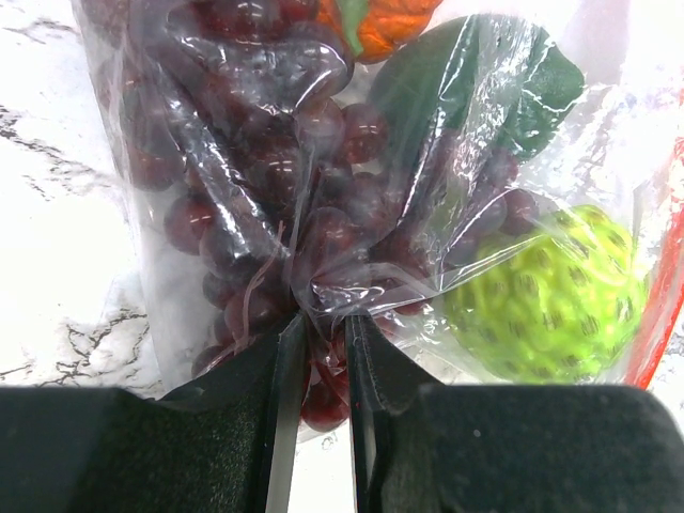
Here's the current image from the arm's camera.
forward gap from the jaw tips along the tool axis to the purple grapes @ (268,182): 8mm
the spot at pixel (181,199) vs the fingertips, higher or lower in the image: higher
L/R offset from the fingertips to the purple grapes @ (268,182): left: 14mm
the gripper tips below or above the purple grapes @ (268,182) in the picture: below
